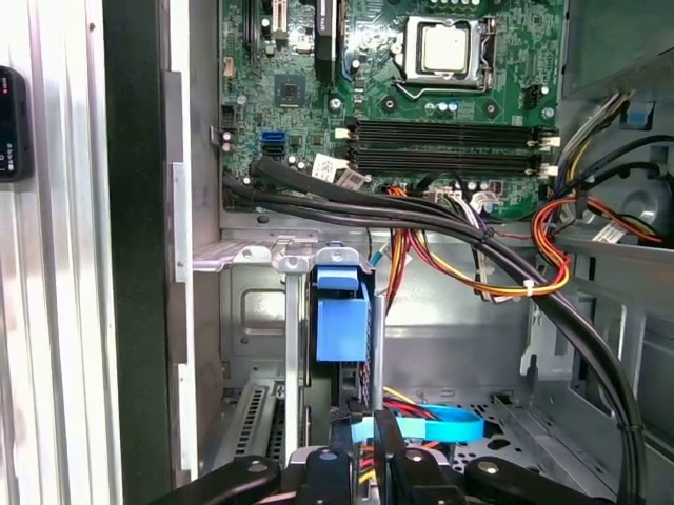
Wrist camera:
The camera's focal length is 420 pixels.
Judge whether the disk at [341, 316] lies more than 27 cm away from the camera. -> no
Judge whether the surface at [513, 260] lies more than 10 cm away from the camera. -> yes
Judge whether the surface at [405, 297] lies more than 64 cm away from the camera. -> no
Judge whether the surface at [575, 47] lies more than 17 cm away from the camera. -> yes
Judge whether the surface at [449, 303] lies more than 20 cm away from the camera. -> yes
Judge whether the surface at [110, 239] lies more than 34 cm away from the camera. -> no
